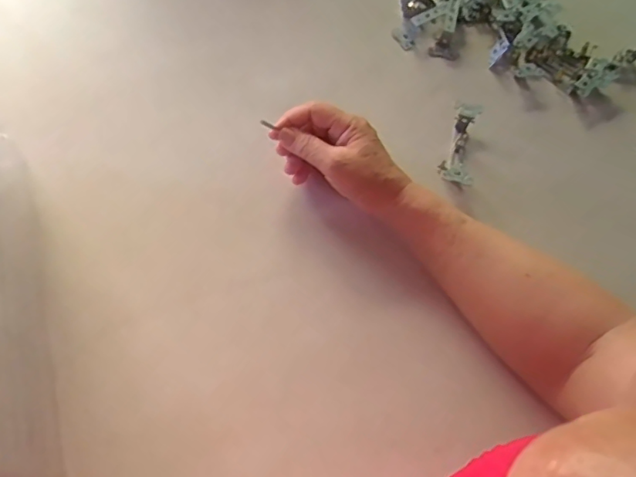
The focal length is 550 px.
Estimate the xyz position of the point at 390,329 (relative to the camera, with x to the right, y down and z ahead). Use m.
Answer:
(0.067, 0.084, 0.504)

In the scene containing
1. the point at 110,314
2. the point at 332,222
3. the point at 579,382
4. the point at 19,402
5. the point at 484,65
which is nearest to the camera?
the point at 19,402

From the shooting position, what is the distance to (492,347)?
493 millimetres

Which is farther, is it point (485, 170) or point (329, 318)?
point (485, 170)

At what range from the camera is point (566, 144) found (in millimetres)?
618

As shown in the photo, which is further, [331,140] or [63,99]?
[63,99]

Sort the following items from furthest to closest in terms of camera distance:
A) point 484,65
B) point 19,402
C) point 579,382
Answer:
point 484,65, point 579,382, point 19,402

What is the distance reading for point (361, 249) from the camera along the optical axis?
1.755 ft

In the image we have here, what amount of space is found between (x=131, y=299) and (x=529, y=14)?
1.905ft

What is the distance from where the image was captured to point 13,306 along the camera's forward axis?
42.0 centimetres

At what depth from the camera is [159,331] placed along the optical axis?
19.46 inches

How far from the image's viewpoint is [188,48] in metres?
0.662

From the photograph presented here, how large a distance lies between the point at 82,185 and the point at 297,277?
24.1cm

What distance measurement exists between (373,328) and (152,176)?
10.86 inches

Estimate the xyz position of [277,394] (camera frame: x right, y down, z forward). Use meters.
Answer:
(-0.036, 0.138, 0.485)

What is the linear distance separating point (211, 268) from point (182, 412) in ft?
0.444

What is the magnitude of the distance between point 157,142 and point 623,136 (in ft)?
1.717

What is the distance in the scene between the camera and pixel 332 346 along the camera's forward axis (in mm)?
503

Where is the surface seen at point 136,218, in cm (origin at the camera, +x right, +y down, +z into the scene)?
(-18.2, -2.0, 54.7)

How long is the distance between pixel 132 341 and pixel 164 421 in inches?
2.97

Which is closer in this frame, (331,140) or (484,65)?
(331,140)

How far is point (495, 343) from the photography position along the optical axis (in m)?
0.490

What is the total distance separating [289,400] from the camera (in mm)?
483
